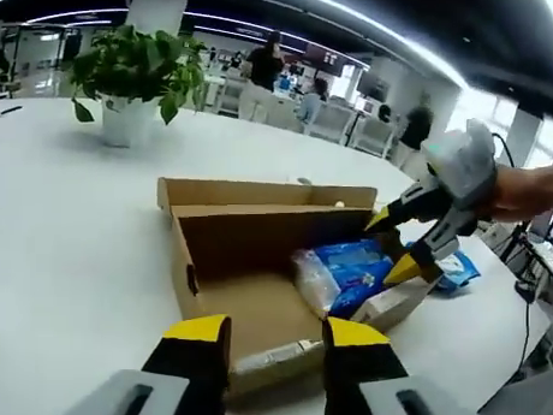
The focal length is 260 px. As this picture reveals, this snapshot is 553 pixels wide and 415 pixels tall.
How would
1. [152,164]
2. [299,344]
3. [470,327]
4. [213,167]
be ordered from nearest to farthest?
[299,344], [470,327], [152,164], [213,167]

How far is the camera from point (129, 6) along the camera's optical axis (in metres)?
3.28

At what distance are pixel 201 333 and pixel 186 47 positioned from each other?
0.60 m

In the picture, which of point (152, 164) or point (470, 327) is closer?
point (470, 327)

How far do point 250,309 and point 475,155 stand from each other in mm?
283

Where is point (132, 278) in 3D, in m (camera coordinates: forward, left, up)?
(0.247, 0.163, -0.081)

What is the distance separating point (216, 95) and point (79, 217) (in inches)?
121.40

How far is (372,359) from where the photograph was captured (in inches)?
2.88

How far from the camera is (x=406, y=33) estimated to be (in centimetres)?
311.9

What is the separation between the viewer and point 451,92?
3.78 m

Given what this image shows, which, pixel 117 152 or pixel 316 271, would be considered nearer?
pixel 316 271

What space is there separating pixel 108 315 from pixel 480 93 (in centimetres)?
542.2

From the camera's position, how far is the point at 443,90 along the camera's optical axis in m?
3.96

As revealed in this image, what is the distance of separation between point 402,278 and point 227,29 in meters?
6.42

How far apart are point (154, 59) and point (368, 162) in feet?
3.08

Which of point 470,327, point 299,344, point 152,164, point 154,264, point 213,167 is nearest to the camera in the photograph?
point 299,344

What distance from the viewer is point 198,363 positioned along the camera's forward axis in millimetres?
71

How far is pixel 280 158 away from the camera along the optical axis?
74.9 cm

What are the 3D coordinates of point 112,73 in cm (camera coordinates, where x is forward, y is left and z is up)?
(37.0, 32.5, 26.0)

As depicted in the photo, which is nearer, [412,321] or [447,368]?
[447,368]

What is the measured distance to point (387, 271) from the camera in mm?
293

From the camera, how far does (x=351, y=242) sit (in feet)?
1.09

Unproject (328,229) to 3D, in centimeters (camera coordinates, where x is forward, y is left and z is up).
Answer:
(34.2, -7.2, -3.0)
